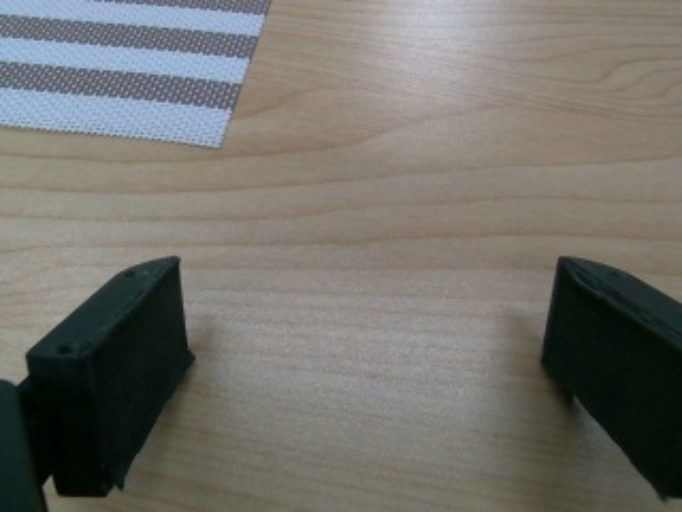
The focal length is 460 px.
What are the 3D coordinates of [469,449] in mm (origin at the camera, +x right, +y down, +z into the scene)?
(26, 39, 93)

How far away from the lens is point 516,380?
10.0cm

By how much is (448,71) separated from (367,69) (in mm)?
25

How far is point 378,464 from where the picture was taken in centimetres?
9.2

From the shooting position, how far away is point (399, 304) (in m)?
0.108

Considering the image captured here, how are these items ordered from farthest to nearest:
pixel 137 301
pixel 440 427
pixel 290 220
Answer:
pixel 290 220, pixel 440 427, pixel 137 301

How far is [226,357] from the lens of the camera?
10.1cm

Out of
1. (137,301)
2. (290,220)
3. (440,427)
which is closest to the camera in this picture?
(137,301)

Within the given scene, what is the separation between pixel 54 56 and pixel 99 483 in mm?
140

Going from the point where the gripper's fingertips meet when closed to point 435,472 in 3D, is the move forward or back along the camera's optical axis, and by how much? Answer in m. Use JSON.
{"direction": "back", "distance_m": 0.022}

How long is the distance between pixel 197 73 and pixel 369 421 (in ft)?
0.376

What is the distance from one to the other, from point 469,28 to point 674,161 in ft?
0.245

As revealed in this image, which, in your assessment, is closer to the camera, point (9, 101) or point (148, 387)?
point (148, 387)

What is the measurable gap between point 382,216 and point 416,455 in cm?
5.7

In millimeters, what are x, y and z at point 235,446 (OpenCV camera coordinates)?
(-21, 38, 92)

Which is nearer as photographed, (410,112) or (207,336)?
(207,336)

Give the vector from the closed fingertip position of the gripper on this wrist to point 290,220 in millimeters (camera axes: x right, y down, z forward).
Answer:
(-18, -15, 6)

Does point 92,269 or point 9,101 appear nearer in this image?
point 92,269

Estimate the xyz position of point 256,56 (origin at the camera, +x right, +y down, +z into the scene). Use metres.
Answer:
(-0.027, -0.064, 0.147)

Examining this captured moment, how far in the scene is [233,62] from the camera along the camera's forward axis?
14.6cm

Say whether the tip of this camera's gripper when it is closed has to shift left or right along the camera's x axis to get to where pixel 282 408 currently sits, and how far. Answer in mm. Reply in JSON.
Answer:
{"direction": "left", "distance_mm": 18}

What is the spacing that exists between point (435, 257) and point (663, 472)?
2.42 inches

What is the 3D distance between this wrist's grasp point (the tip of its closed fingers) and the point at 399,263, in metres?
0.010

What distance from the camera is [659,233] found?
11.9 centimetres

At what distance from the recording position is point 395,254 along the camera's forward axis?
0.374ft

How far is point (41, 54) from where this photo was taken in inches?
5.75

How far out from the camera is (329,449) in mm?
93
